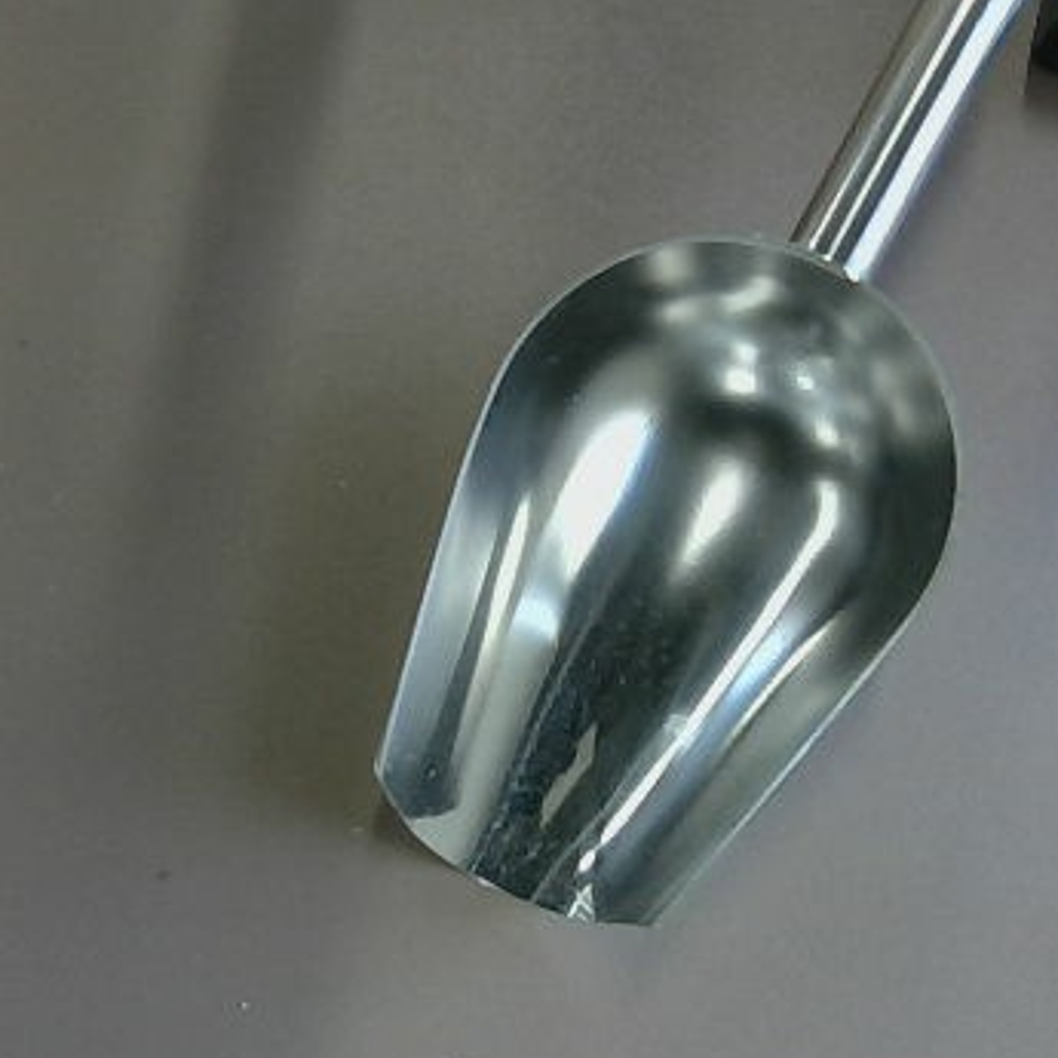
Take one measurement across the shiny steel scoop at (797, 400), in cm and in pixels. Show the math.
Actual span ≈ 8.5 cm
Edges: (553, 306), (954, 461)
Span in pixels = √((954 - 553)² + (461 - 306)²) = 430 px
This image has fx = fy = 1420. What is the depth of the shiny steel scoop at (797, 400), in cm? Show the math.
Distance from the camera = focal length × actual span / span in pixels = 1420 × 8.5 / 430 = 28.1 cm
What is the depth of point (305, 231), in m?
0.321
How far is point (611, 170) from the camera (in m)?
0.326
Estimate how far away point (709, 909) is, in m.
0.317
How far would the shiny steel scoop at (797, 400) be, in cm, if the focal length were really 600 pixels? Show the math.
Distance from the camera = focal length × actual span / span in pixels = 600 × 8.5 / 430 = 11.9 cm
